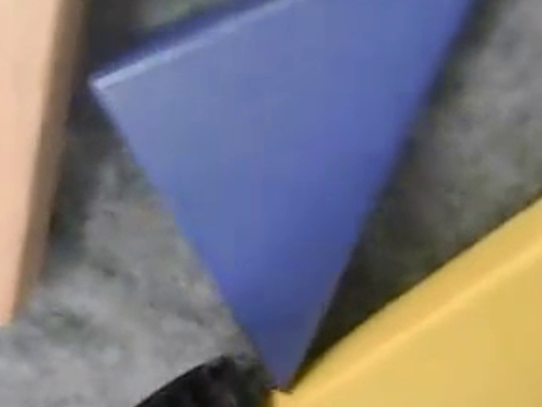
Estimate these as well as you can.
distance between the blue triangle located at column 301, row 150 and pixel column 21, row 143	3.1 centimetres
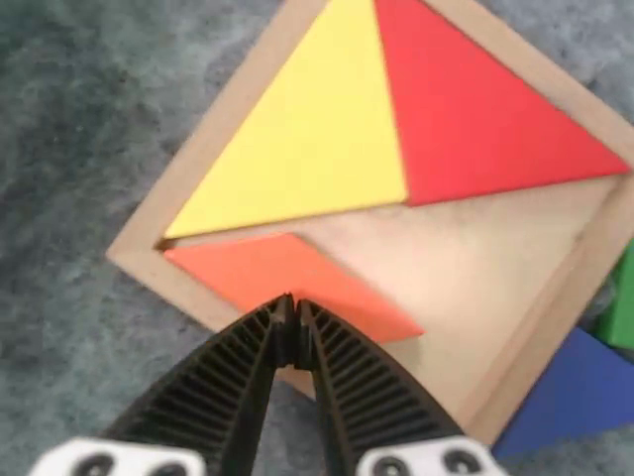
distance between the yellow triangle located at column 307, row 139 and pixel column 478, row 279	6.7 centimetres
